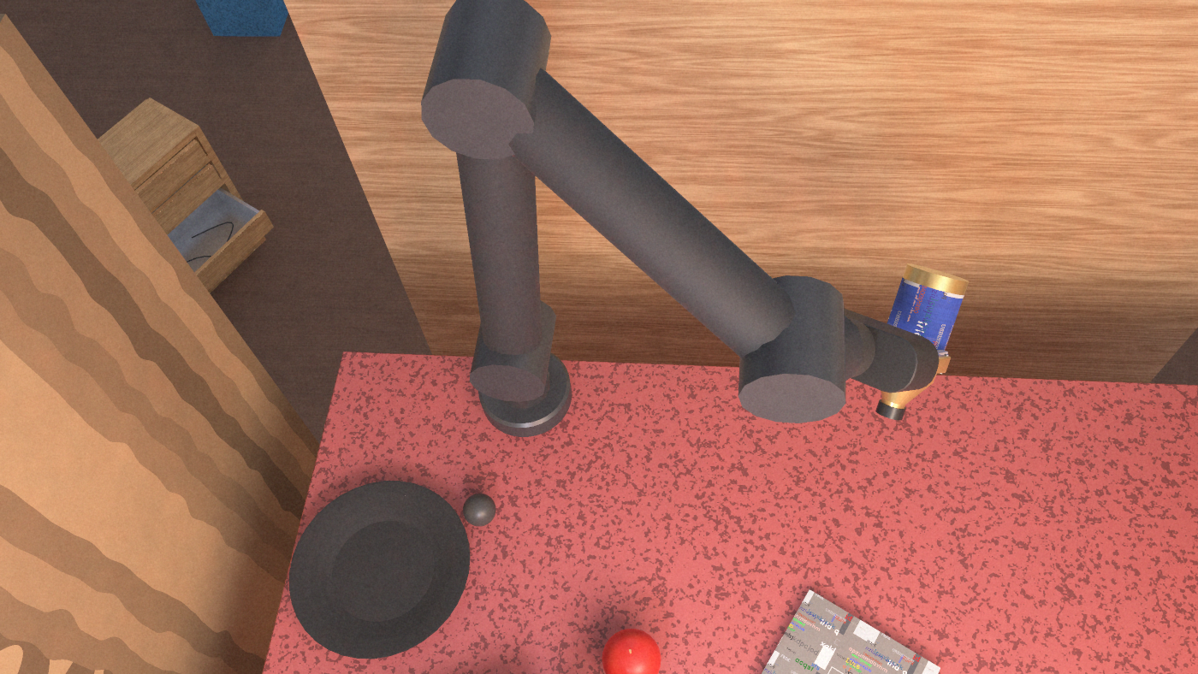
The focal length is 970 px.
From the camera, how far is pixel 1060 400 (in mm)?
1221

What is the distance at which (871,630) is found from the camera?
3.542 feet

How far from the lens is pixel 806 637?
1.080m

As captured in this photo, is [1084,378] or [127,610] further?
[1084,378]

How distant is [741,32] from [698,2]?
6.5cm

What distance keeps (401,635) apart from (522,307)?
1.329 feet

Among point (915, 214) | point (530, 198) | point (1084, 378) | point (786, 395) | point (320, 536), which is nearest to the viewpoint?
point (786, 395)

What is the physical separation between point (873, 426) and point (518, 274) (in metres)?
0.519

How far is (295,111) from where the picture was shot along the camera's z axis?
9.121ft

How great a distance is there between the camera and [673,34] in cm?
112.2

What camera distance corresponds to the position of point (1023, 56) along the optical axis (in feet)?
3.635

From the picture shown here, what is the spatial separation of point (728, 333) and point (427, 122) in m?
0.301

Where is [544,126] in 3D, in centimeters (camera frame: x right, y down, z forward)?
(-4.3, -16.6, 76.5)

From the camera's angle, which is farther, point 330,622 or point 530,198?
point 330,622

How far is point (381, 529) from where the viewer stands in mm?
1187

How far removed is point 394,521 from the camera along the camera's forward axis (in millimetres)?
1191

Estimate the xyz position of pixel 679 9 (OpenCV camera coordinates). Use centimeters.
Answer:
(9.1, -36.7, 109.1)

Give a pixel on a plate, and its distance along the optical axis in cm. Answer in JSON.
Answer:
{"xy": [379, 570], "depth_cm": 116.0}
